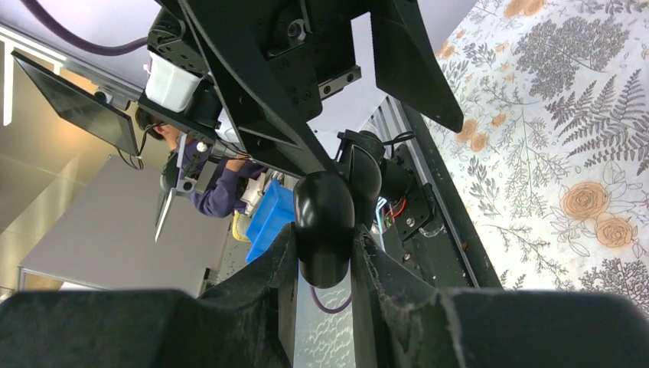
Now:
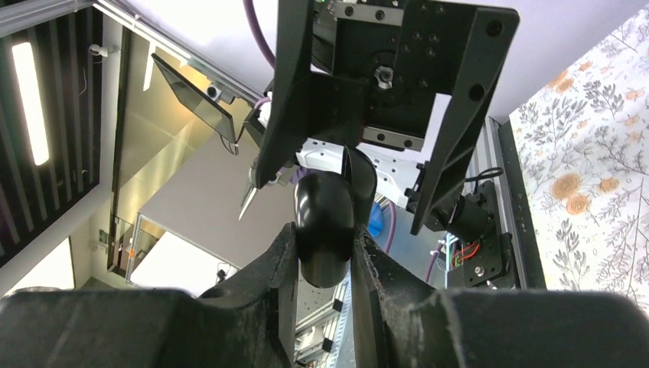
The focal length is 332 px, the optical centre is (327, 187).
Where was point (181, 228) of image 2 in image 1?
[82, 275]
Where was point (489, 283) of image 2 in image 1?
[421, 230]
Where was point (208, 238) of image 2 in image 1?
[119, 278]
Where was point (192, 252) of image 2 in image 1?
hidden
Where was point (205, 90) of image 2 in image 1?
[94, 96]
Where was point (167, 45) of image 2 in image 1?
[31, 46]
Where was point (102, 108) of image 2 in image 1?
out of view
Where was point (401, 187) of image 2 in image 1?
hidden
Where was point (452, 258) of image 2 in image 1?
[384, 221]
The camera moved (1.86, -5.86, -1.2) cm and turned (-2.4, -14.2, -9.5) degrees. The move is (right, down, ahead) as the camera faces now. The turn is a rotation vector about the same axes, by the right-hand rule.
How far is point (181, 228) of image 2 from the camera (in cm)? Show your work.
Same point in image 1: (82, 275)
Lens distortion: small
Without the rotation = (82, 275) rotated by (2.4, 14.2, 9.5) degrees = (184, 220)
Parallax in y = 220 - 228 = -8 px, too small to triangulate
Depth ~ 219.3 cm
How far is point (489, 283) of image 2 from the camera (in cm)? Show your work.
Same point in image 1: (421, 230)
Lens distortion: small
Without the rotation = (421, 230) rotated by (2.4, 14.2, 9.5) degrees = (509, 243)
Parallax in y = 243 - 283 = -40 px
Pixels from centre = 243 - 187 = 56 px
Depth = (focal length * move down - pixels from centre * move ahead) / parallax = (332 * (-5.86) - 56 * (-1.2)) / (-40) = (-1945.52 - (-67.2)) / (-40) = -1878.32 / (-40) = 47.0 cm
